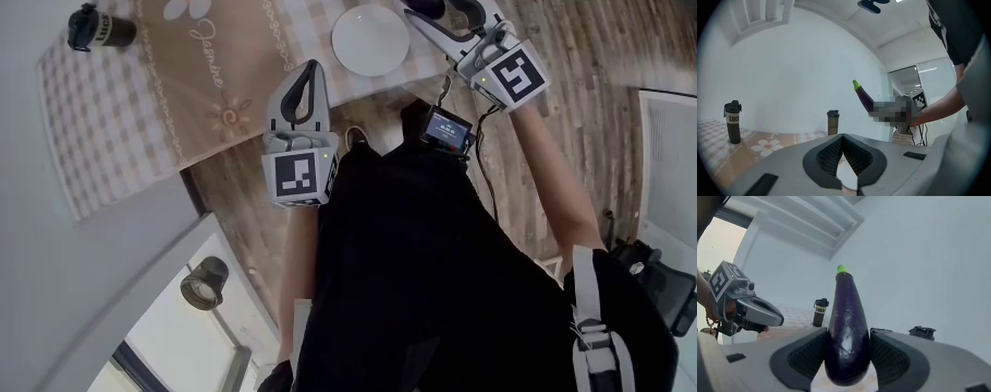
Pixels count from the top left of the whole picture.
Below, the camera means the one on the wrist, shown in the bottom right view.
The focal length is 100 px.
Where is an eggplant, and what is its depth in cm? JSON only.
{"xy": [847, 325], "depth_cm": 10.2}
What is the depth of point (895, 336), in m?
0.078
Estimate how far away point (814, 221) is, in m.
1.186
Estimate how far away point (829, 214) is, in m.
1.049
